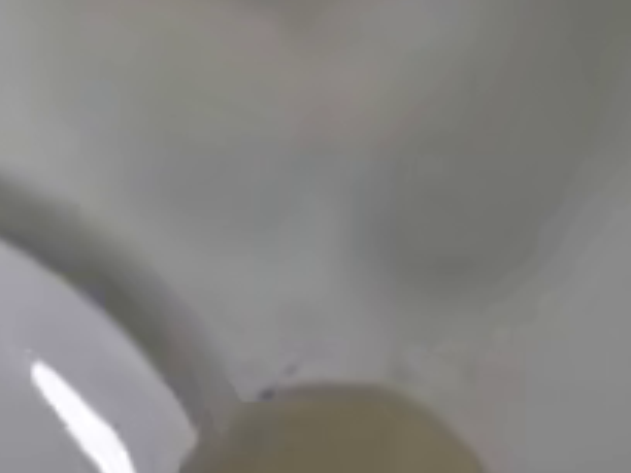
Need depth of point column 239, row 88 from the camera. Approx. 39.8 cm
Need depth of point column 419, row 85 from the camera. Approx. 42.0 cm
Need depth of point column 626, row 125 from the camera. Approx. 44.7 cm
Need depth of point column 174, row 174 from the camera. Approx. 38.6 cm
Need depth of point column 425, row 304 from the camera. Approx. 40.8 cm
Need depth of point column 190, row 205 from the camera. Approx. 38.6 cm
